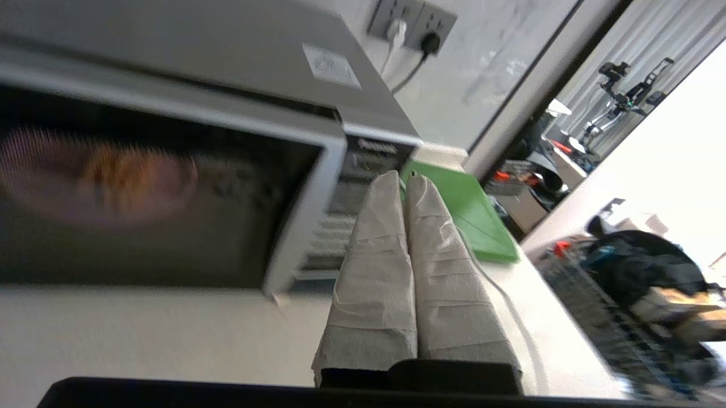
the point at (292,256) observed depth (mm): 463
nearer of the point at (674,347) and the point at (270,356): point at (270,356)
the point at (503,287) or the point at (48,216) in front: point at (48,216)
depth reading for the point at (637,368) (mm): 1023
depth at the point at (64,100) (mm): 272
